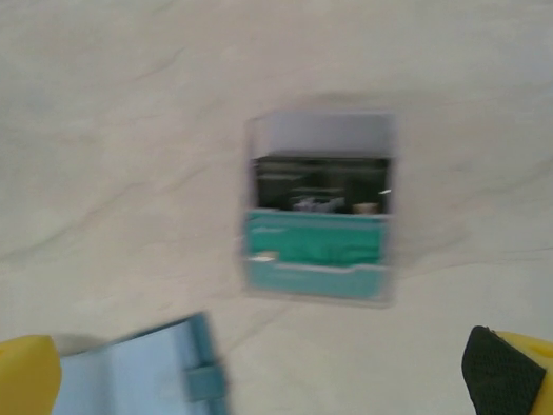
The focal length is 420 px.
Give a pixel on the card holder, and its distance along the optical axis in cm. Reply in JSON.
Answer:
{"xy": [137, 389], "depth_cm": 29.1}

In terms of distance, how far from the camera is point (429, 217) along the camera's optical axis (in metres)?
0.314

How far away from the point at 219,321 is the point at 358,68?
0.248 m

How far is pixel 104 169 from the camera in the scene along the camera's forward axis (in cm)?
37.8

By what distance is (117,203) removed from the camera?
1.189 ft

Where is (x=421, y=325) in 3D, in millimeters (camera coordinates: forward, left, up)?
(288, -99, -81)

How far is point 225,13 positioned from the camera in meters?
0.423

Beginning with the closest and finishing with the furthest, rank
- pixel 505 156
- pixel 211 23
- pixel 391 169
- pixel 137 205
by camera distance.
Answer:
pixel 391 169
pixel 505 156
pixel 137 205
pixel 211 23

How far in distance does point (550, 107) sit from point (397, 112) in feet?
0.376

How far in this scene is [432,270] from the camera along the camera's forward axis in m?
0.300

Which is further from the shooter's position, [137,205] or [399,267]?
[137,205]

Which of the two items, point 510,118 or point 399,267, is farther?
point 510,118

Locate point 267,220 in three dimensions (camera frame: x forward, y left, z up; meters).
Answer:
(0.280, 0.007, -0.009)

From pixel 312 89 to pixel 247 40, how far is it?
0.091 meters

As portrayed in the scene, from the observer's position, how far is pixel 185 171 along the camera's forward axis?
14.27 inches

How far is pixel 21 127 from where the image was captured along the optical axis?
1.359 feet

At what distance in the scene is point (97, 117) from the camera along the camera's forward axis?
0.402 meters

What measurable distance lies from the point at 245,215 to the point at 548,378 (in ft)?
0.733

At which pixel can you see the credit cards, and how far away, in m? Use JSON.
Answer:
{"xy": [317, 210], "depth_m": 0.279}
